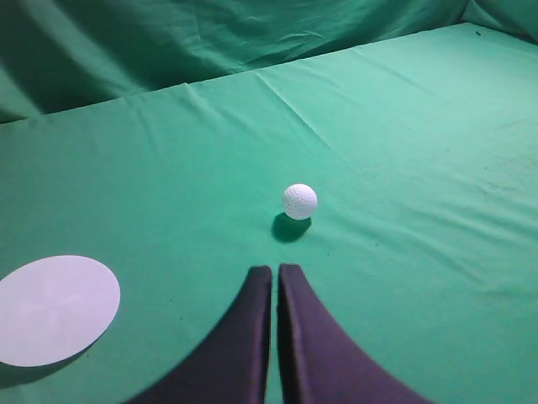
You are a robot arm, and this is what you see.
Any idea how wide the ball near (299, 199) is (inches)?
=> 1.4 inches
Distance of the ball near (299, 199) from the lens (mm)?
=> 435 millimeters
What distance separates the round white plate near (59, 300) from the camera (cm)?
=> 38.3 centimeters
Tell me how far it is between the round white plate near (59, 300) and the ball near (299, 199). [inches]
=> 9.8 inches
